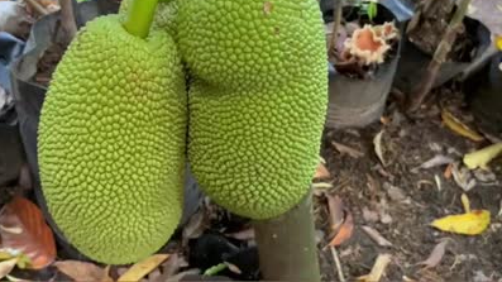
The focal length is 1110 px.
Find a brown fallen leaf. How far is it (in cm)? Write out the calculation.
Location: (24, 232)
Endpoints: (4, 206), (51, 262)
Span in the image = sqrt((51 - 4)**2 + (262 - 206)**2) = 73 px
True span ~ 13.6 cm
Depth = focal length * true span / span in the image = 1110 * 13.6 / 73 = 206.8 cm
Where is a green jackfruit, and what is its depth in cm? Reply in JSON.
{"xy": [254, 80], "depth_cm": 127.0}
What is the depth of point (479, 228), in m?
2.091
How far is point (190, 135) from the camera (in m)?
1.327
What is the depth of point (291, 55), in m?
1.264
